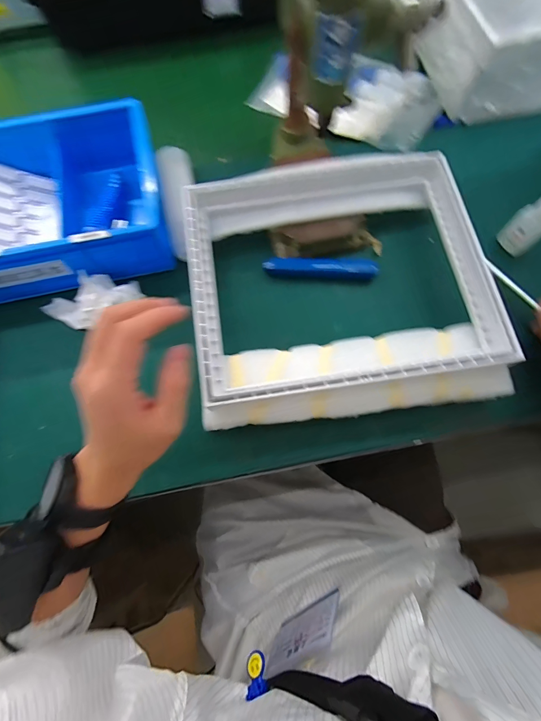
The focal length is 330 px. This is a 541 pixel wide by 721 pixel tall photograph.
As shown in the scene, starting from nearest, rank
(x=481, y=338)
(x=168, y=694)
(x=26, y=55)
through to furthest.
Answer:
(x=168, y=694) < (x=481, y=338) < (x=26, y=55)

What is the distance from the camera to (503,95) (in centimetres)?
45.8

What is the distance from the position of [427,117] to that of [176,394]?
0.553 meters

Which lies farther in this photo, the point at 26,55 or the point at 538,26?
the point at 26,55

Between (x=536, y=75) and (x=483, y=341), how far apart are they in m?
0.375

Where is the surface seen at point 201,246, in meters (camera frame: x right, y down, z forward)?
(-0.081, -0.133, 0.389)

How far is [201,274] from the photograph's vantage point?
373mm

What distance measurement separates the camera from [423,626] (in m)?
0.270

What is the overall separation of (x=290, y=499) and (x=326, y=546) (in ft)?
0.288

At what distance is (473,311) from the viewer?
0.371 metres

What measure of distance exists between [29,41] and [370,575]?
3.343 feet

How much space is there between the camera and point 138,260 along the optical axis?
41.7cm

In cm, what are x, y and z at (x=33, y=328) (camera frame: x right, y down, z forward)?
(-31.8, -4.2, 44.2)

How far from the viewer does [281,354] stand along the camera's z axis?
371mm

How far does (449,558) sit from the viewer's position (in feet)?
1.562

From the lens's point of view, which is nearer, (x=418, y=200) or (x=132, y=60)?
(x=418, y=200)

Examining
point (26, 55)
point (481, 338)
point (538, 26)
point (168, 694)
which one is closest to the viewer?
point (168, 694)

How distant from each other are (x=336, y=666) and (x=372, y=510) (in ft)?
0.918

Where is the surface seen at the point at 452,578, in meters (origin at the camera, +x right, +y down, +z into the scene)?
(0.245, 0.295, 0.435)

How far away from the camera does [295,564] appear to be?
1.505 ft

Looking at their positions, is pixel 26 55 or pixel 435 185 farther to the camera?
pixel 26 55

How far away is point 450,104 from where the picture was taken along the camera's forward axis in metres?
0.501

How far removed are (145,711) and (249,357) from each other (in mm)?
287
